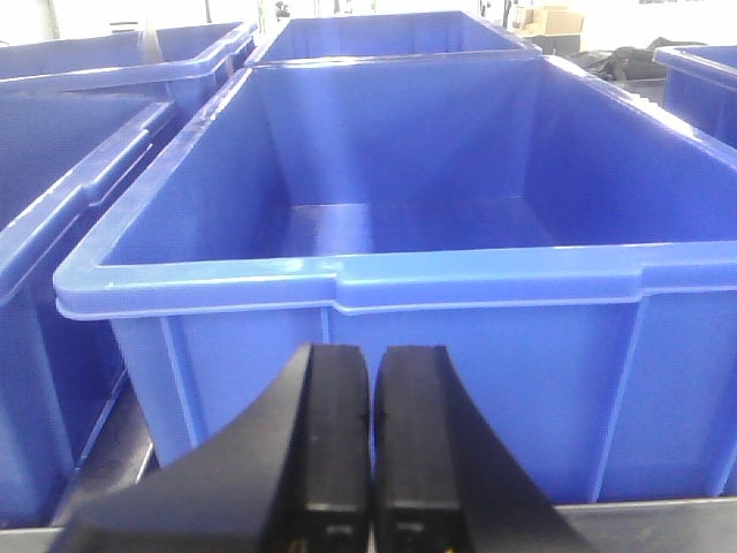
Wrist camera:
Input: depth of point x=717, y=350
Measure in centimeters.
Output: Its depth is about 25.7 cm.
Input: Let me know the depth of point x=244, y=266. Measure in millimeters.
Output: 237 mm from the camera.
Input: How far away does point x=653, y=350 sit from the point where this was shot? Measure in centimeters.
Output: Roughly 25.6 cm.
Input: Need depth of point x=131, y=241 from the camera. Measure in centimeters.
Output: Depth: 28.0 cm.
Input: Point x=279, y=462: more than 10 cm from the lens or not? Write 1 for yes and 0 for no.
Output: 0
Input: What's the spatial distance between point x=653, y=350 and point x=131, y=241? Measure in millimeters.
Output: Best guess: 249 mm.
